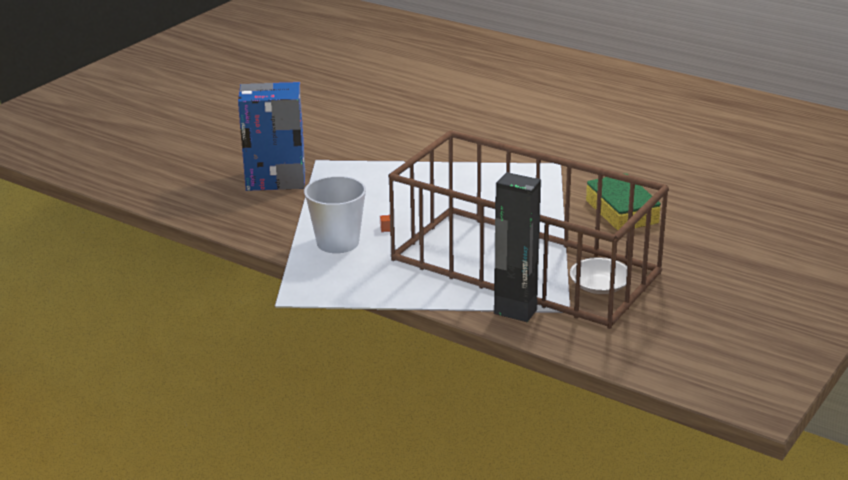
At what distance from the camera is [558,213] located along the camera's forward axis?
6.994 ft

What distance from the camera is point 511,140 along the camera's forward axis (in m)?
2.363

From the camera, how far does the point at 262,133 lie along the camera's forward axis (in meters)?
2.166

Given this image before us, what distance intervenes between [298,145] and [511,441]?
89.8 centimetres

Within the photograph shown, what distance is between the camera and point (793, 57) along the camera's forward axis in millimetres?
2466

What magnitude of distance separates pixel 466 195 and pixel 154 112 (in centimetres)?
82.4

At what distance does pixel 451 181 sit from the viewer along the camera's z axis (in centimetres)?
210.4

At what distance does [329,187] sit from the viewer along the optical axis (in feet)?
6.754

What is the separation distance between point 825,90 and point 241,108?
104.8cm

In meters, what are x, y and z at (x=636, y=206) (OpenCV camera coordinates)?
(0.320, -0.050, 2.078)

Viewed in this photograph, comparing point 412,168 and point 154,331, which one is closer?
point 412,168

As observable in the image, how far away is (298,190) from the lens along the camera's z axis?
221.4 cm

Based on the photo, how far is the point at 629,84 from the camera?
100.91 inches

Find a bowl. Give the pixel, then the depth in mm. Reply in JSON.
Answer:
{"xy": [599, 275], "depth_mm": 1963}

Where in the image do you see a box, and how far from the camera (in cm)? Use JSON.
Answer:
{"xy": [272, 136], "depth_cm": 216.9}

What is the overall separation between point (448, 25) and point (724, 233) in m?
0.962

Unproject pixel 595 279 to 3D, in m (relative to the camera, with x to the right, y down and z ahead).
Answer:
(0.242, 0.056, 1.954)

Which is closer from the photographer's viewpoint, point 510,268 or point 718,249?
point 510,268

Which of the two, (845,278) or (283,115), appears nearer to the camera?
(845,278)
